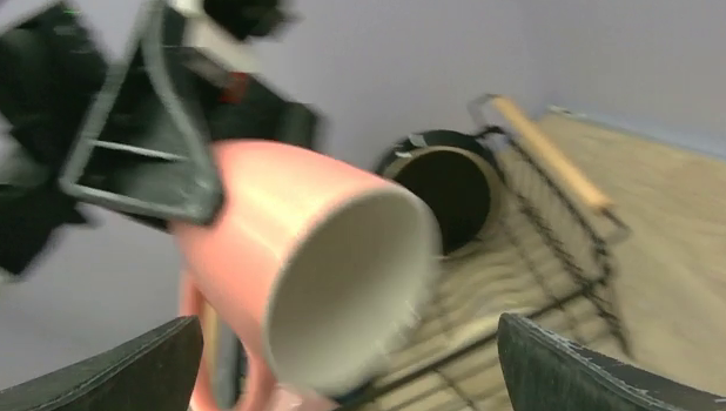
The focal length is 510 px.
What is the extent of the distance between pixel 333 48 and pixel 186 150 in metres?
0.556

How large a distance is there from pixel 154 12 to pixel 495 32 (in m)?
0.697

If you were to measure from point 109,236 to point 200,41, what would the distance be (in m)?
0.525

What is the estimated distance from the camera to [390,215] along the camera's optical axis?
0.585 ft

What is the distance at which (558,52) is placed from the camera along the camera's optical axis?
814mm

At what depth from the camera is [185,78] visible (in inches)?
9.04

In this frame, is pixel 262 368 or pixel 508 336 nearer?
pixel 508 336

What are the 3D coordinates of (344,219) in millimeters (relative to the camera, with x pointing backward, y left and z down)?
(-173, 6, 5)

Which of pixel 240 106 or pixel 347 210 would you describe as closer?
pixel 347 210

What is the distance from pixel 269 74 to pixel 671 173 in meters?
0.562

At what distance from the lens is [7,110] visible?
0.934ft

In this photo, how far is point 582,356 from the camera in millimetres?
101

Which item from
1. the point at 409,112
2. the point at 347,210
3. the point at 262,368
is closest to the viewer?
the point at 347,210

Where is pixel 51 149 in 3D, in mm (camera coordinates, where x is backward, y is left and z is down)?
(-297, 186, -33)

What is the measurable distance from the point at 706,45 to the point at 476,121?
0.361 m

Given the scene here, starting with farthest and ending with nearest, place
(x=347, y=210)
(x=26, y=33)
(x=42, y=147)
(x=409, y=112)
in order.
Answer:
(x=409, y=112)
(x=42, y=147)
(x=26, y=33)
(x=347, y=210)

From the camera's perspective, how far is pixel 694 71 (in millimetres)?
621

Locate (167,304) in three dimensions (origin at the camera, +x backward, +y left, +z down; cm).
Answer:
(-76.7, 29.6, 15.0)

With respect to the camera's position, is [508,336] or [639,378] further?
[508,336]

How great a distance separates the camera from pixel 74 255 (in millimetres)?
683

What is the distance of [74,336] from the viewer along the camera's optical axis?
72.6cm

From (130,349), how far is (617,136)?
821 mm

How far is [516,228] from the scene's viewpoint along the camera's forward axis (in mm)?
752
